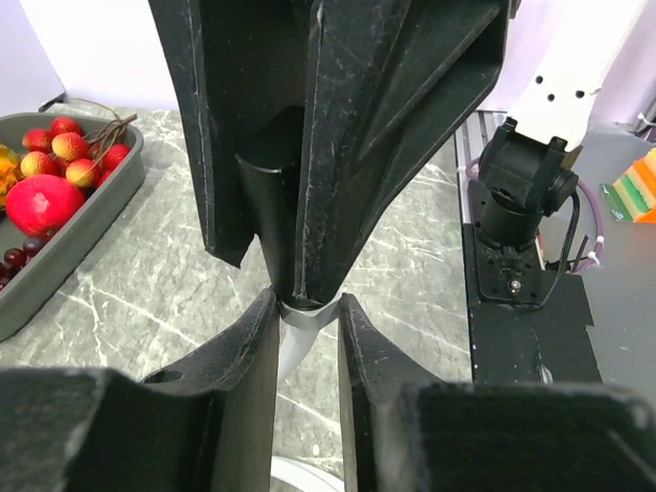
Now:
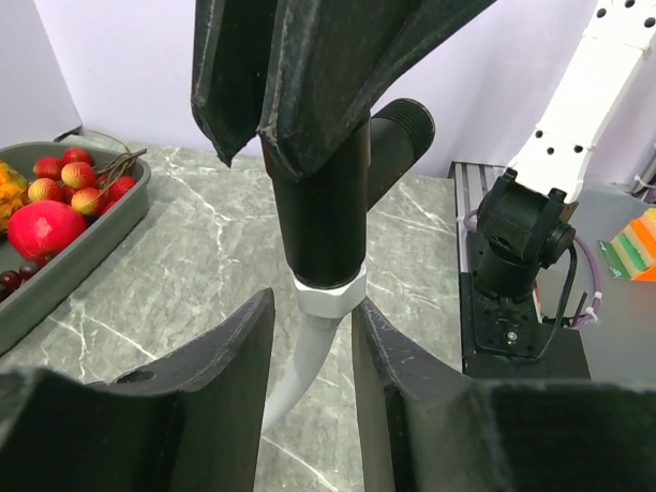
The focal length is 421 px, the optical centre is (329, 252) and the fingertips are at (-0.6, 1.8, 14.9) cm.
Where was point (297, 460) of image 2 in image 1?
[313, 414]
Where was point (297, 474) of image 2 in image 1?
[314, 427]
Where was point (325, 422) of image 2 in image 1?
[337, 378]
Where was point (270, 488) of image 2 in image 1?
[289, 440]
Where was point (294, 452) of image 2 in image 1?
[309, 407]
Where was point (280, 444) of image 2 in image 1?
[295, 400]
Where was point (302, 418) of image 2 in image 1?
[315, 375]
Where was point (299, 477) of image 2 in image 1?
[316, 429]
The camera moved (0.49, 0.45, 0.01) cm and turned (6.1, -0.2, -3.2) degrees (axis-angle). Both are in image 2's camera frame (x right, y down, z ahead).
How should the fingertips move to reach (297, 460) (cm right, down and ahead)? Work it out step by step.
Match in image 1: (313, 414)
Lens distortion: small
Corrected for the turn = (313, 414) rotated by (-6.1, 0.2, 3.2) degrees = (303, 467)
Disparity in y = 467 − 460 = 7 px, too small to triangulate
Estimated depth ≈ 35.3 cm
Right of the camera ≈ -2.7 cm
Down from the camera ≈ 17.6 cm
From the fingertips = (right, down, depth) − fingertips = (-2.7, 17.6, 35.3) − (-0.6, 1.8, 14.9) = (-2.1, 15.8, 20.4) cm
Is that point where the fingertips would close? no
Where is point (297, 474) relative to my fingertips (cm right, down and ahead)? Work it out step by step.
Match in image 1: (314, 427)
Lens distortion: small
Corrected for the turn = (314, 427) rotated by (-6.1, 0.2, 3.2) degrees = (303, 481)
Disparity in y = 481 − 474 = 7 px, too small to triangulate
Estimated depth ≈ 34.5 cm
Right of the camera ≈ -2.7 cm
Down from the camera ≈ 18.4 cm
From the fingertips = (right, down, depth) − fingertips = (-2.7, 18.4, 34.5) − (-0.6, 1.8, 14.9) = (-2.1, 16.6, 19.6) cm
Is that point where the fingertips would close? no
